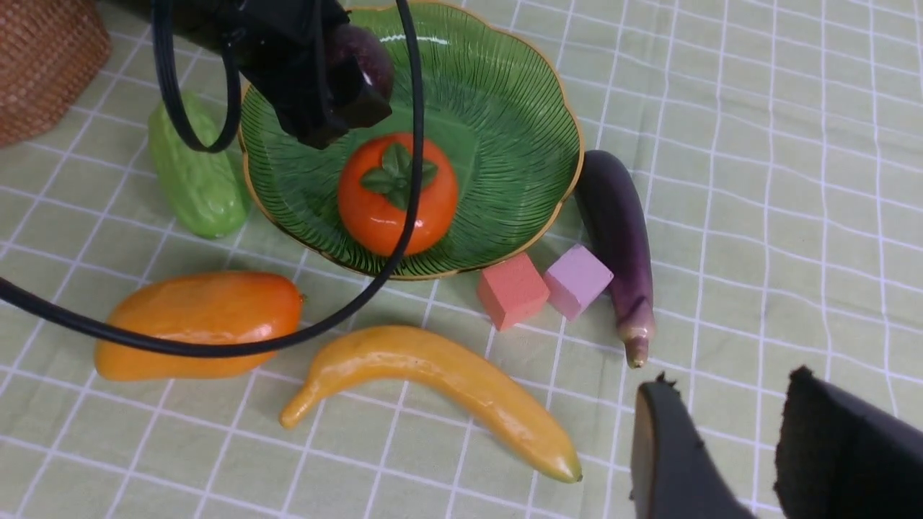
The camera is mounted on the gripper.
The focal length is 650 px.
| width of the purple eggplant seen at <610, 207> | 35 mm |
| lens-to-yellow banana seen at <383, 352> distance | 412 mm |
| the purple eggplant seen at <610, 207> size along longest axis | 150 mm |
